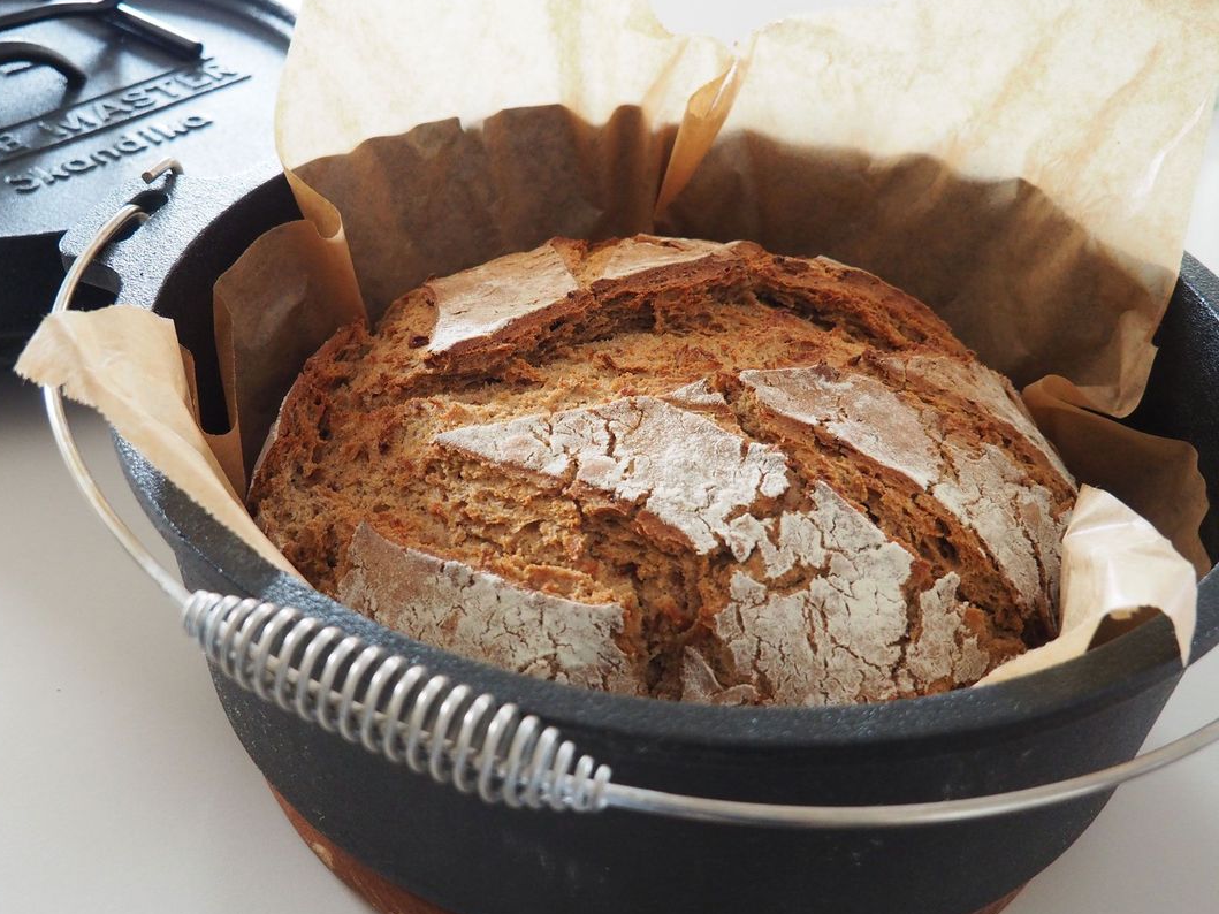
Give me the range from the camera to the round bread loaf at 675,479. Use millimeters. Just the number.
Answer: 542
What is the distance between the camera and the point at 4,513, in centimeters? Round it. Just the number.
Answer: 68
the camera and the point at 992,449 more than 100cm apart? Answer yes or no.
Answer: no
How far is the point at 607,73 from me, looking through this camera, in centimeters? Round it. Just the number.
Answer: 65
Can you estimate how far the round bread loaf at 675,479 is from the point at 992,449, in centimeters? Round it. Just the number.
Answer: 10
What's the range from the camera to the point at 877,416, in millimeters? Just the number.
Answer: 567
